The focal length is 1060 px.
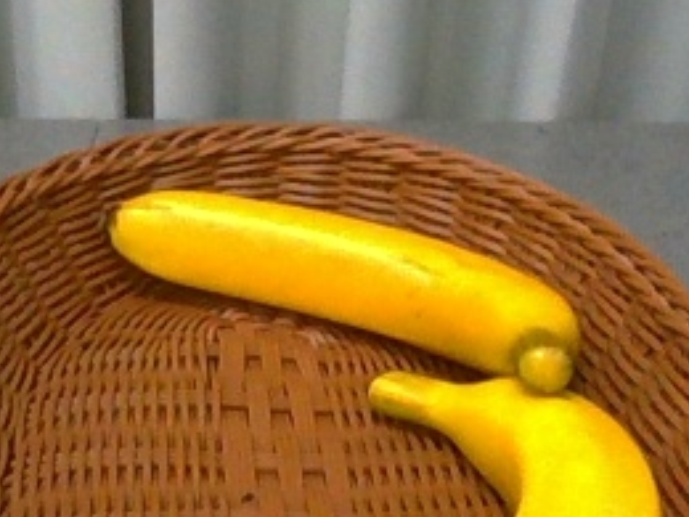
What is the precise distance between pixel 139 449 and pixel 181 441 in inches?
0.57

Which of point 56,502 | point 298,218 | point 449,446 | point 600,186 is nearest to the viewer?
point 56,502

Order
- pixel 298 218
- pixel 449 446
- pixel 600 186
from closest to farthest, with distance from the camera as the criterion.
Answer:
pixel 449 446
pixel 298 218
pixel 600 186

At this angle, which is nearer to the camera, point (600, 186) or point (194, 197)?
point (194, 197)

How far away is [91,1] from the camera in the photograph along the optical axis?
61.0 centimetres

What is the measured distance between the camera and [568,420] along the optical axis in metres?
0.310

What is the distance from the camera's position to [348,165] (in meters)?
0.435

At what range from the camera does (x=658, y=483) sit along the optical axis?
0.310 meters

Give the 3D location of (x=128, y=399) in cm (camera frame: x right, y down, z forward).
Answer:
(-7.4, 4.8, 35.7)

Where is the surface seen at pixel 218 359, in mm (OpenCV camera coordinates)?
(-46, 37, 383)

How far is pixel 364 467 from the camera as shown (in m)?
0.338

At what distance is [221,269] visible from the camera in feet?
1.297

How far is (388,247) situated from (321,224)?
0.090 feet

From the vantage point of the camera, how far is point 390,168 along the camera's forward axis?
1.413 ft

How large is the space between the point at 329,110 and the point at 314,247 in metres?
0.307

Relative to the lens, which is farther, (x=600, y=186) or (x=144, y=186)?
(x=600, y=186)

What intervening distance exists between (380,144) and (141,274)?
0.108 metres

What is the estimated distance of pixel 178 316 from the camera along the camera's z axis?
15.93 inches

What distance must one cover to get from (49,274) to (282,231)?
0.290 ft

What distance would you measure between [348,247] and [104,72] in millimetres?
305

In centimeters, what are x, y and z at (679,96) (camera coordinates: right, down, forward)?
(20.2, -9.9, 70.1)

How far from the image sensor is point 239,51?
656 mm

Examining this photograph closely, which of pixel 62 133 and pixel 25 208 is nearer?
pixel 25 208
